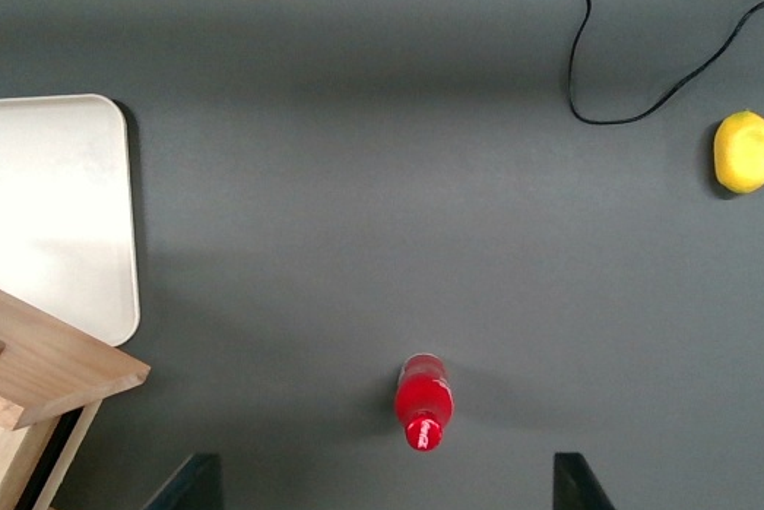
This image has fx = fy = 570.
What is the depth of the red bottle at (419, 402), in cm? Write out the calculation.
True span ≈ 5.1 cm
Edge pixels: (395, 402), (453, 402)
Span in pixels = 453 − 395 = 58 px
Depth = focal length × true span ÷ span in pixels = 570 × 5.1 ÷ 58 = 50.1 cm
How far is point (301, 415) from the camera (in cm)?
61.1
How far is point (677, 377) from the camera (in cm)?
61.0
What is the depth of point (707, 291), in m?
0.606
